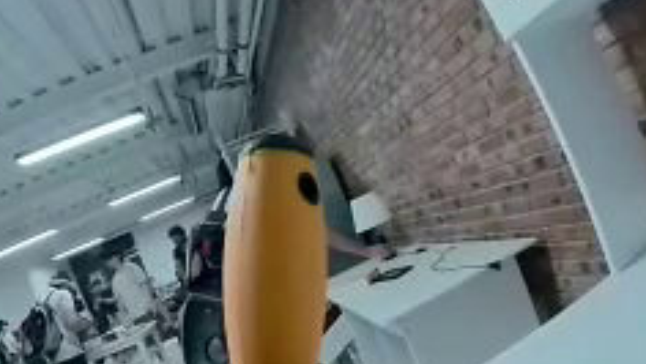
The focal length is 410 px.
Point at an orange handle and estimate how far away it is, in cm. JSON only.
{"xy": [272, 266], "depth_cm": 10.3}
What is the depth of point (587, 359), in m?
0.486
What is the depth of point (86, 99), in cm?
319.4
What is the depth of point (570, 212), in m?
1.082
